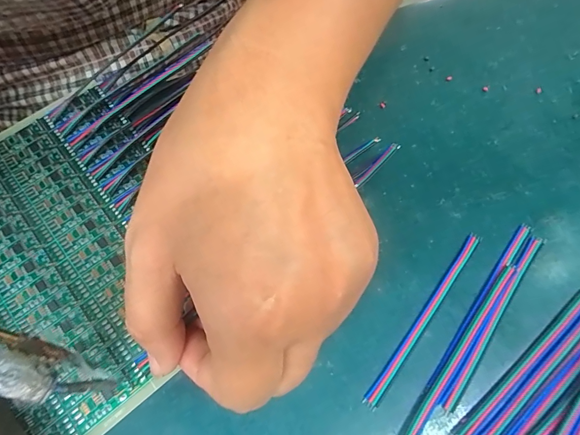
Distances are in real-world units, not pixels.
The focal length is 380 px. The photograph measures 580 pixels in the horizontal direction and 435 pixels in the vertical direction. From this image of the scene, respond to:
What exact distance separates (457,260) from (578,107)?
132 mm

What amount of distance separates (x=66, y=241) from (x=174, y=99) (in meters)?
0.095

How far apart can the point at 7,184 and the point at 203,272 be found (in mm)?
154

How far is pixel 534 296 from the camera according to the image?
180 mm

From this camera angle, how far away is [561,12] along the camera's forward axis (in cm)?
25.8

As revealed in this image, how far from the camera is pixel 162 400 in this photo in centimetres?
16.0

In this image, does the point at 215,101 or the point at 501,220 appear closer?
the point at 215,101

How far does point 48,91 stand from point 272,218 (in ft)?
0.735

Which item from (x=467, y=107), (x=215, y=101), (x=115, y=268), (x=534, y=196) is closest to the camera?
(x=215, y=101)

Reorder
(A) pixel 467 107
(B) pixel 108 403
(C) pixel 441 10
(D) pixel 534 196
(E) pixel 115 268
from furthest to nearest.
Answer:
(C) pixel 441 10, (A) pixel 467 107, (D) pixel 534 196, (E) pixel 115 268, (B) pixel 108 403

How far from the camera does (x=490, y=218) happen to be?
0.643 ft

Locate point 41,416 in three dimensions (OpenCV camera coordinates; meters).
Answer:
(-0.103, 0.082, 0.155)

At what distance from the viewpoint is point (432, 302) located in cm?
17.7

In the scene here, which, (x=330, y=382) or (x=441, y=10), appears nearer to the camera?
(x=330, y=382)

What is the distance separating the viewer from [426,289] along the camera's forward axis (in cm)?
18.1

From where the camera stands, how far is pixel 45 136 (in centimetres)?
20.7

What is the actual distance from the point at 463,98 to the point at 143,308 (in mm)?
210

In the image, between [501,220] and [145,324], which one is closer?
[145,324]

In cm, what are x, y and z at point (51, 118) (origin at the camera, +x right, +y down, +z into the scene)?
(-13.4, -5.6, 21.1)

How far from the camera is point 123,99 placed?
0.706 feet

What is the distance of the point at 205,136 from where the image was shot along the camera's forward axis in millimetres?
117

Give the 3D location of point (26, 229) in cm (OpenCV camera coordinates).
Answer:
(-13.1, 0.6, 18.6)

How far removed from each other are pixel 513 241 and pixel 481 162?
4.7 centimetres
